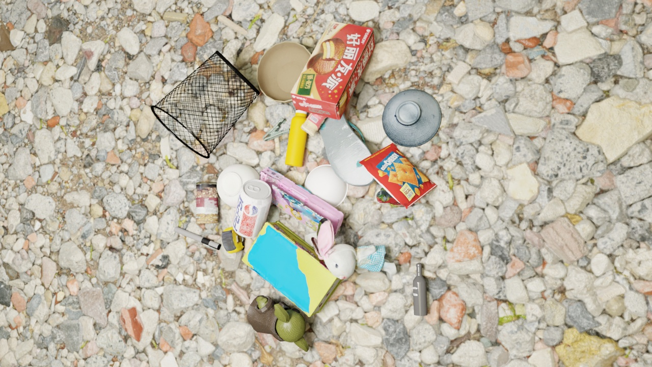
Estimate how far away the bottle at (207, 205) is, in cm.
119.9
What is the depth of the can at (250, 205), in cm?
111.7
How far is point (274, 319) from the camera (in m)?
1.045
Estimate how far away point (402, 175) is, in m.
1.017
